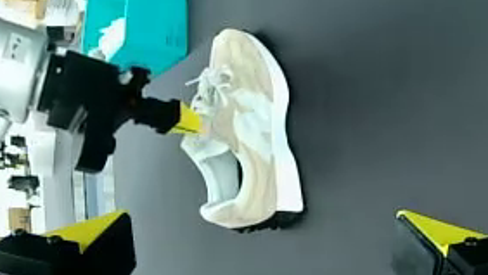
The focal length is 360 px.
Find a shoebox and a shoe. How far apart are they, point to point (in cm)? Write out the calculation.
Shoebox: at (134, 23), depth ≈ 64.7 cm
Shoe: at (243, 156), depth ≈ 42.3 cm
Offset in the image plane ≈ 29.8 cm
Depth offset = 64.7 - 42.3 = 22.4 cm
Total distance = √(offset in the image plane² + depth offset²) = √(29.8² + 22.4²) = 37.3 cm
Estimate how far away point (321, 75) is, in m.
0.45
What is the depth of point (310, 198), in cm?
44.2
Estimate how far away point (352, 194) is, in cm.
39.6
